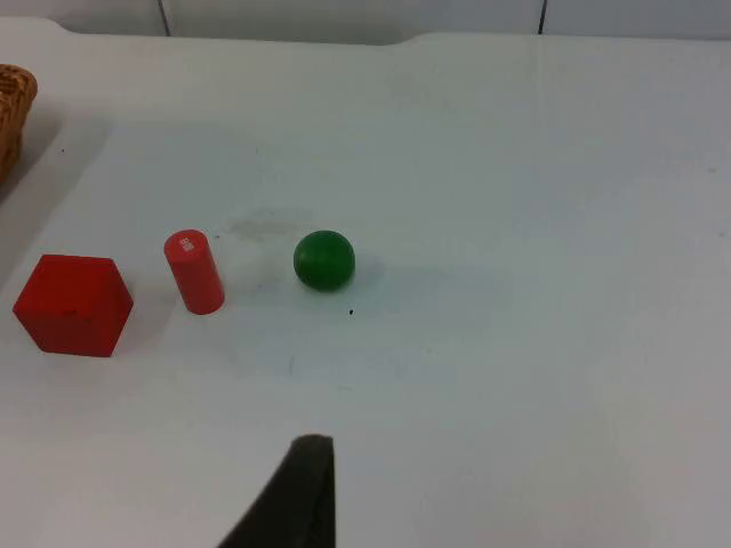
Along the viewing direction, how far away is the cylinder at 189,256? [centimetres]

45.0 cm.

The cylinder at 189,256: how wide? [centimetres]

2.7 cm.

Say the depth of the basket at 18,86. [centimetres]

55.5 cm.

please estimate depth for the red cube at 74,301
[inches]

17.3 in.

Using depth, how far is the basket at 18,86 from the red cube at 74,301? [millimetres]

225 mm.

